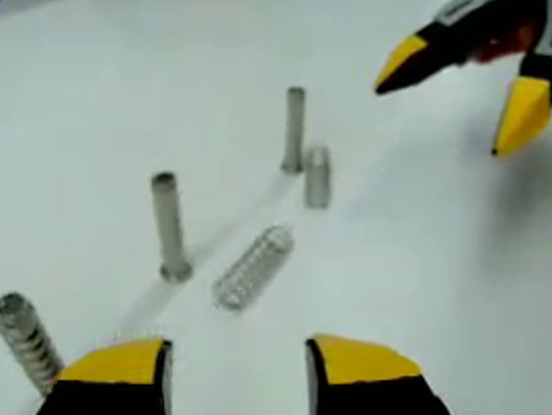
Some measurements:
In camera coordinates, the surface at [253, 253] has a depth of 22.4 cm.
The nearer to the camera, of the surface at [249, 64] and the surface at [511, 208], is the surface at [511, 208].
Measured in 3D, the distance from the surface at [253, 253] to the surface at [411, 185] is 12.9 cm.
